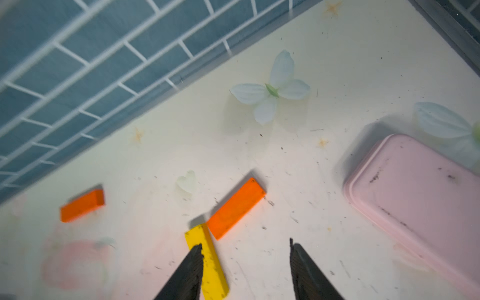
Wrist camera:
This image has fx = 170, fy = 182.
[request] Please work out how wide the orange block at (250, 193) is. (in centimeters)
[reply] ~2.8 centimeters
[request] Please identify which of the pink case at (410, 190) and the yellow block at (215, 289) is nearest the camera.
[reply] the pink case
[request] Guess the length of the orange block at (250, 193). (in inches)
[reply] ~3.5 inches
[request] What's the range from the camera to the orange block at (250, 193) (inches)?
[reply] ~8.9 inches
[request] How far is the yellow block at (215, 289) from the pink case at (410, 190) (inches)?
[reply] ~9.6 inches
